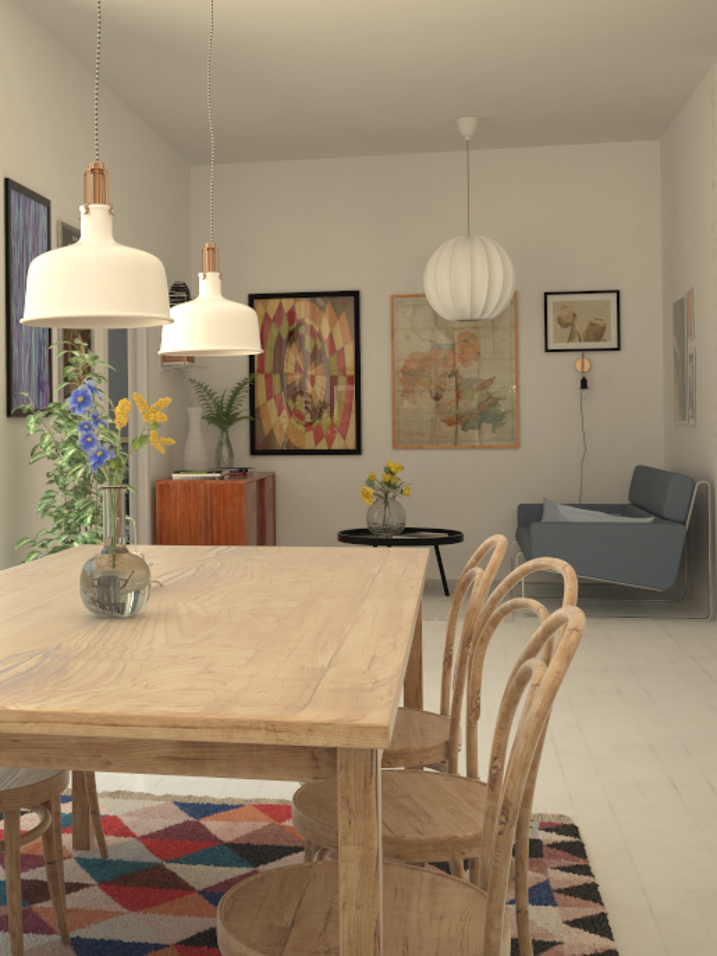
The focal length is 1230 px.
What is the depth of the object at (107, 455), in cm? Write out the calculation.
Edges: (92, 379), (101, 616)
True size: about 38.7 cm
Size in pixels = sqrt((101 - 92)^2 + (616 - 379)^2) = 237 px
Depth = focal length * true size / size in pixels = 1230 * 38.7 / 237 = 200.8 cm
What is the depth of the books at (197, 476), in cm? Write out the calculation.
Edges: (171, 476), (223, 475)
True size: about 32.0 cm
Size in pixels = sqrt((223 - 171)^2 + (476 - 475)^2) = 52 px
Depth = focal length * true size / size in pixels = 1230 * 32.0 / 52 = 756.9 cm
